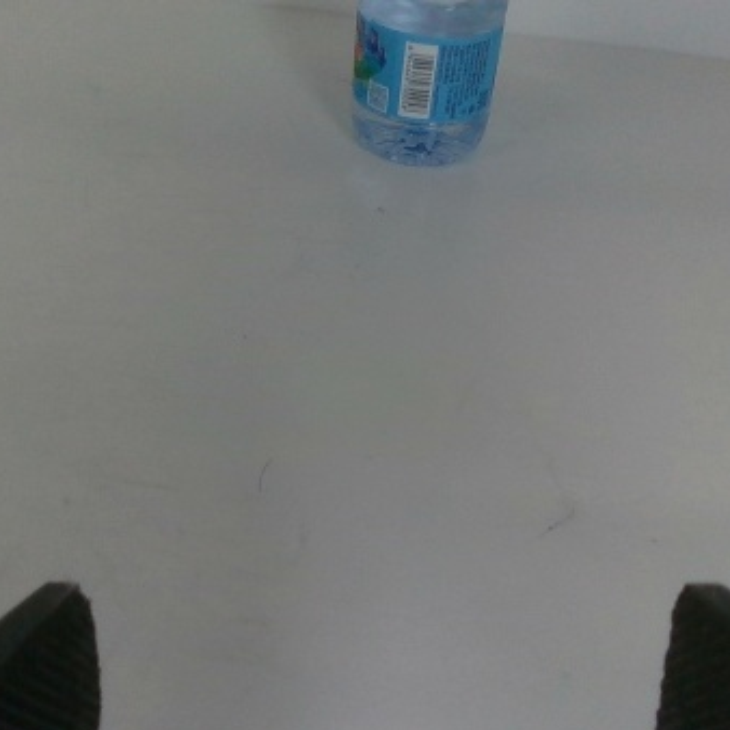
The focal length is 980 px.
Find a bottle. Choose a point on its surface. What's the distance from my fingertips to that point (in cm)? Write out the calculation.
Where the fingertips would meet: at (389, 648), depth ≈ 11.9 cm
Bottle: at (428, 46), depth ≈ 43.5 cm
Ahead = object depth - fingertip depth = 43.5 - 11.9 = 31.6 cm
Right of the fingertips ≈ 3.5 cm
Down from the fingertips ≈ -18.3 cm
Distance = sqrt(ahead^2 + right^2 + down^2) = sqrt(31.6^2 + 3.5^2 + (-18.3)^2) = 36.7 cm
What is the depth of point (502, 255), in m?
0.42
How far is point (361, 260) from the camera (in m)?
0.41
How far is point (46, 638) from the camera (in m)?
0.10
